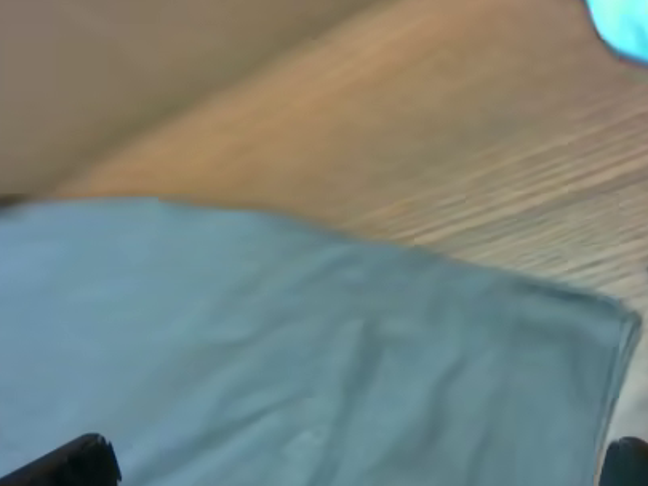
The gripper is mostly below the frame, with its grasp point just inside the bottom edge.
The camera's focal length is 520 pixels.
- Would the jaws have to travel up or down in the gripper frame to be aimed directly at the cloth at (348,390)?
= down
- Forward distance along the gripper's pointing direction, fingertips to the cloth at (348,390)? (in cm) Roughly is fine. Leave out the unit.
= 13
